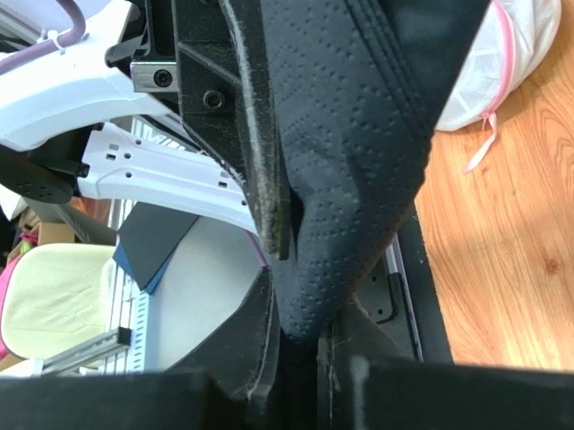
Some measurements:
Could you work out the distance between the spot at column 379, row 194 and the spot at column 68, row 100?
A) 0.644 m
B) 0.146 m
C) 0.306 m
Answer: C) 0.306 m
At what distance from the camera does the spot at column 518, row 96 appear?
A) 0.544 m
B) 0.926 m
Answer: A) 0.544 m
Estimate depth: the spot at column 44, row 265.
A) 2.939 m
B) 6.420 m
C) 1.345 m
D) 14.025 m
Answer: C) 1.345 m
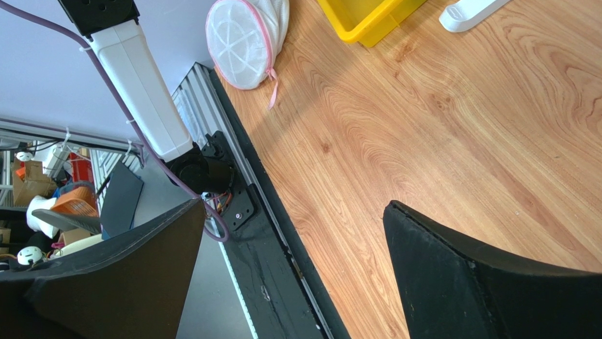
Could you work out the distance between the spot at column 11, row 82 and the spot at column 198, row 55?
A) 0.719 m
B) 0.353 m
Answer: B) 0.353 m
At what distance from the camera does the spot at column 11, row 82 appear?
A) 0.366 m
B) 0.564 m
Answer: B) 0.564 m
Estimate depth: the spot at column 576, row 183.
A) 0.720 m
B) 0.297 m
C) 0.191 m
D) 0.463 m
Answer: B) 0.297 m
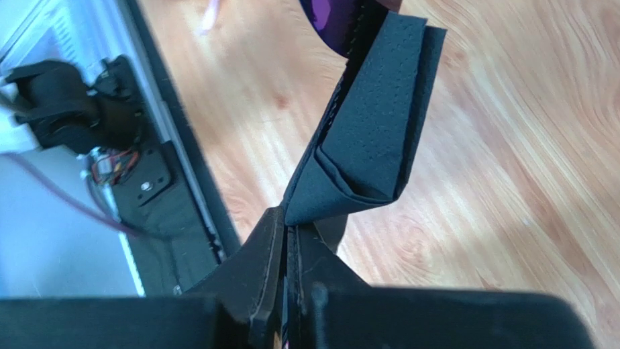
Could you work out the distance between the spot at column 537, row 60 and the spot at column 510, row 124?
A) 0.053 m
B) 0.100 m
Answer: A) 0.053 m
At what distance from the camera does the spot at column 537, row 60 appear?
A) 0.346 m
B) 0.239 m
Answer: A) 0.346 m
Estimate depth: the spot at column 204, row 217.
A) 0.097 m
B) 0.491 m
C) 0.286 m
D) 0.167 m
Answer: B) 0.491 m
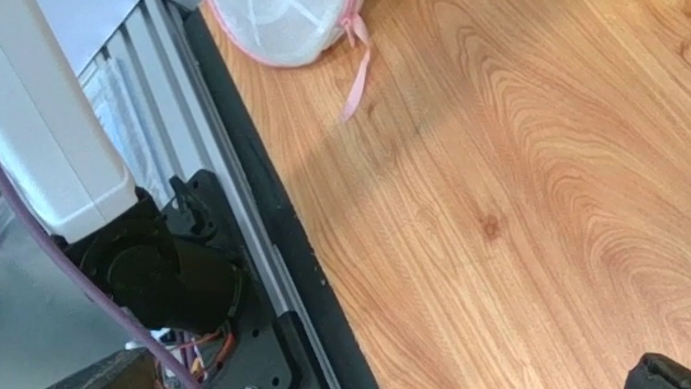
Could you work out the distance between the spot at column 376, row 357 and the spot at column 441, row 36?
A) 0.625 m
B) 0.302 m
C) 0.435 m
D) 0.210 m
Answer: D) 0.210 m
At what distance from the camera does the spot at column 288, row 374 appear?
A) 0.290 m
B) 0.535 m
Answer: B) 0.535 m
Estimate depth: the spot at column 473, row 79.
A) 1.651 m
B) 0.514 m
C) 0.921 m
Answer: B) 0.514 m
